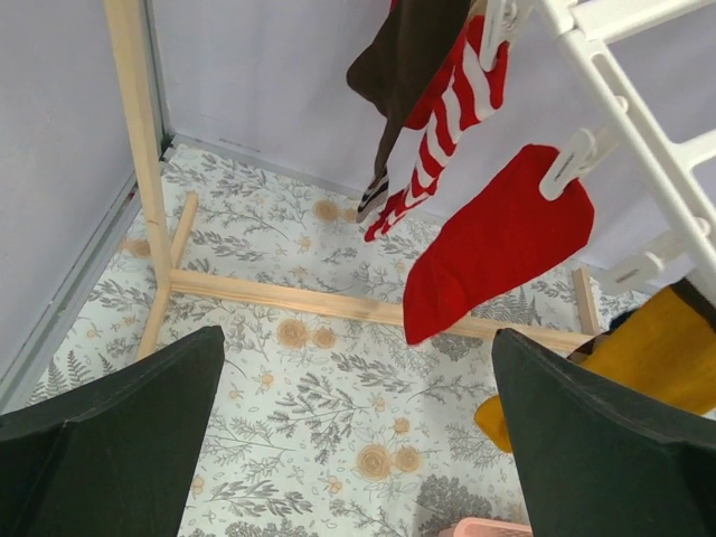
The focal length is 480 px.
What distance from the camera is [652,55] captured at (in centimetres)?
49.8

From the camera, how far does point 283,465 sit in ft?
1.72

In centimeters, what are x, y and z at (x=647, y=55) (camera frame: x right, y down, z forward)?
(30.5, -22.5, 49.9)

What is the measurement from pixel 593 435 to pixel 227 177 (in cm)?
68.5

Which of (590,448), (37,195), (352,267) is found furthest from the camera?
(352,267)

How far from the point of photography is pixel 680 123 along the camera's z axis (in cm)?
55.3

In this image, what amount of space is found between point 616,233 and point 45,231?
765mm

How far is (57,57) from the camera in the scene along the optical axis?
0.47 m

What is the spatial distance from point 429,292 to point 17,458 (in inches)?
14.91

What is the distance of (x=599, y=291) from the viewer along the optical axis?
0.76 m

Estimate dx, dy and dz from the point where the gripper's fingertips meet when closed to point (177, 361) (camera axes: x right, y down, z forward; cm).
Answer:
(-4.2, 0.1, -3.8)

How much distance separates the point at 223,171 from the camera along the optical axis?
2.327 feet

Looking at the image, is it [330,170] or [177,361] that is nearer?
[177,361]

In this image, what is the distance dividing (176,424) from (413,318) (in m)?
0.36

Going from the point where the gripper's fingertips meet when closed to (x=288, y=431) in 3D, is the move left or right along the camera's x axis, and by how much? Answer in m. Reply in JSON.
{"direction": "left", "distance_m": 0.080}

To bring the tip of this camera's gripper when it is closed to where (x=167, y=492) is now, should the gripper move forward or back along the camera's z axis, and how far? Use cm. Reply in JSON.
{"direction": "back", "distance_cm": 4.3}

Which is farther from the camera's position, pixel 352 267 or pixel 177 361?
pixel 352 267

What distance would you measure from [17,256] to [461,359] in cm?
53.1

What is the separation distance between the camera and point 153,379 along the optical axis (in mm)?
100

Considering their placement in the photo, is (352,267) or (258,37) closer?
(258,37)

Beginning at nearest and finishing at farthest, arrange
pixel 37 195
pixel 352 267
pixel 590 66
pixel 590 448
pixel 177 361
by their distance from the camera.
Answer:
pixel 590 448 < pixel 177 361 < pixel 590 66 < pixel 37 195 < pixel 352 267

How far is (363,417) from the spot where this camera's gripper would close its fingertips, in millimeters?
452

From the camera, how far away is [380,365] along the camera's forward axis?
2.003ft

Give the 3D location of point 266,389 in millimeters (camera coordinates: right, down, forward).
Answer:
(-107, 142, 564)

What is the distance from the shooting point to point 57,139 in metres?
0.51

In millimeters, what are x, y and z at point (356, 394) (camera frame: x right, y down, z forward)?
(-2, 153, 584)

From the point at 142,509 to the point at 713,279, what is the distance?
0.832ft
